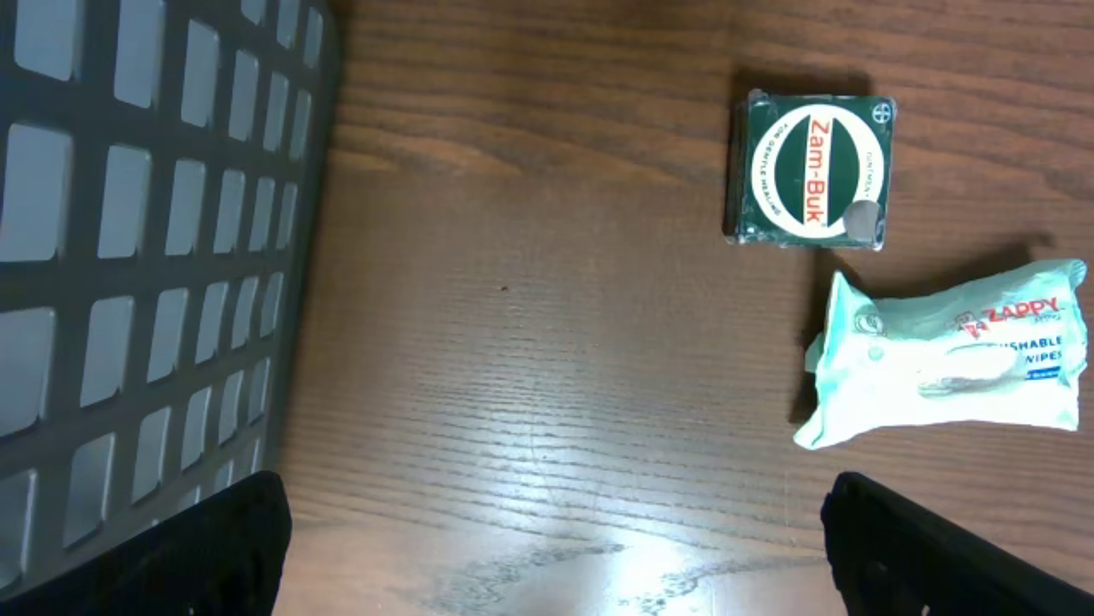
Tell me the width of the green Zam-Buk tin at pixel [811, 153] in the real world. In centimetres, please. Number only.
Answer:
6
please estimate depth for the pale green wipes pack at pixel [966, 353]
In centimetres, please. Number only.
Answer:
23
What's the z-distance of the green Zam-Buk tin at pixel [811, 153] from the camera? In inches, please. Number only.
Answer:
9
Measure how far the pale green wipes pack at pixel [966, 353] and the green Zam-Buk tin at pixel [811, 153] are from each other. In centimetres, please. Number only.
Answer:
10
